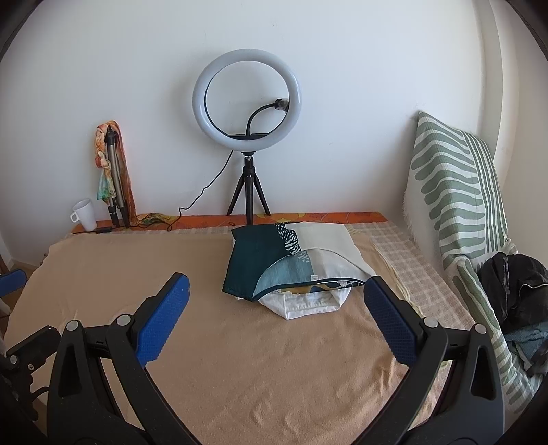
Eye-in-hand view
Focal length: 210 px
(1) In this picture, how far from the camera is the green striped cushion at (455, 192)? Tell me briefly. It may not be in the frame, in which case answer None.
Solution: It's about 46.6 cm away.
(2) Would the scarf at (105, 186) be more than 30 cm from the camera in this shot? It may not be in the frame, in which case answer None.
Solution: yes
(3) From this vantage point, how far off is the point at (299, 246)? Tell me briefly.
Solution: Roughly 42.8 cm from the viewpoint.
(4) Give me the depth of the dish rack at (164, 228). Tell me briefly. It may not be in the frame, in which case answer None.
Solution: None
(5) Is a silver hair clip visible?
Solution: no
